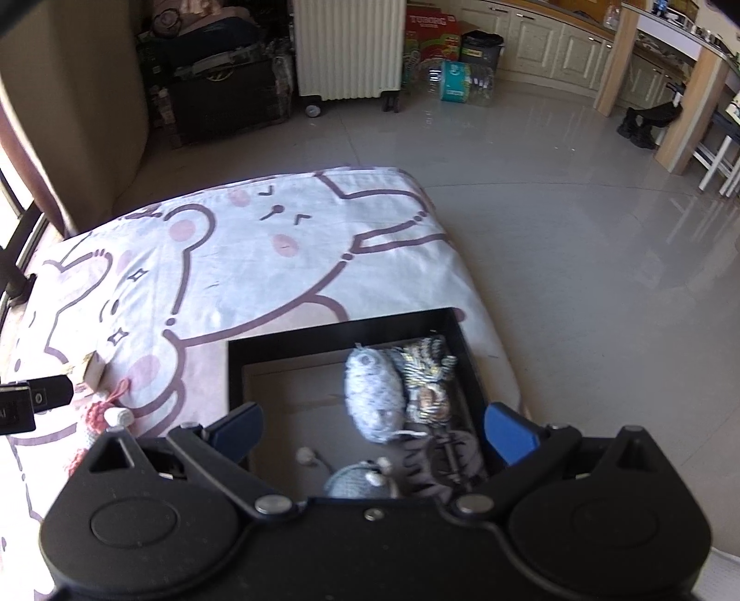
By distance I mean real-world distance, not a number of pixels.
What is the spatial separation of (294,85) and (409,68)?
48.7cm

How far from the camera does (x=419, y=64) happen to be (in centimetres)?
111.2

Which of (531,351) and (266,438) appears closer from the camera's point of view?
(266,438)

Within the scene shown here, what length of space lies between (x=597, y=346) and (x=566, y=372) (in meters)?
0.107

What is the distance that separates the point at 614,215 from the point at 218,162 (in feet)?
3.830

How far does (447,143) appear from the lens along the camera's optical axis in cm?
92.8

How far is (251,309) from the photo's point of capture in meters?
0.368

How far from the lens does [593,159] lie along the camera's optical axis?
0.988 metres

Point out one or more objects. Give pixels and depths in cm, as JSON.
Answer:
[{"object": "grey crochet mouse", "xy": [359, 481], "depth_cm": 23.2}, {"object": "pink toy", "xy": [100, 416], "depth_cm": 24.4}, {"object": "glossy tiled floor", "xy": [578, 231], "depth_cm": 73.6}]

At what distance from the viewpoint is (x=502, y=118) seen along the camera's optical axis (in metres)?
1.089

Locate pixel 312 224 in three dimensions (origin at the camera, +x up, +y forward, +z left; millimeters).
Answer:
(131, 448, 87)

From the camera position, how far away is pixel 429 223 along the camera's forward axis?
1.504ft

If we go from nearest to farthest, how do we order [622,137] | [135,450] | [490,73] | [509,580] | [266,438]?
[509,580], [135,450], [266,438], [490,73], [622,137]

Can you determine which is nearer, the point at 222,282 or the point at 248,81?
the point at 222,282

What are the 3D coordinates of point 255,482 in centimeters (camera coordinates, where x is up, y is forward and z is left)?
(-3.3, 6.1, 2.5)

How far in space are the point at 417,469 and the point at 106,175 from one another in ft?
3.161

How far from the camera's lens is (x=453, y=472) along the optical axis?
0.238 m

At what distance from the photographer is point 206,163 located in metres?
0.853
